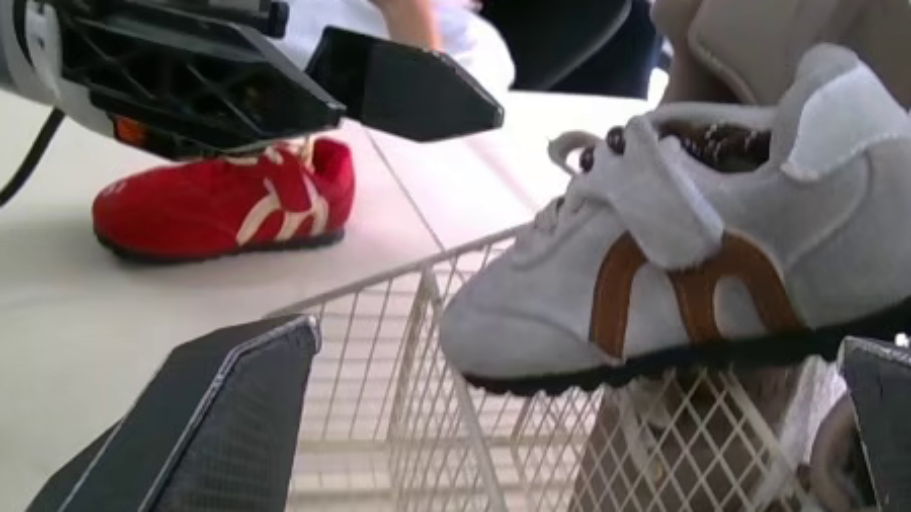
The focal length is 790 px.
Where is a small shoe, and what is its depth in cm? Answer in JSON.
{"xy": [286, 199], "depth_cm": 49.9}
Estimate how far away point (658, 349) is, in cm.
21.3
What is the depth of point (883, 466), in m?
0.09
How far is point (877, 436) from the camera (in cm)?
9.3
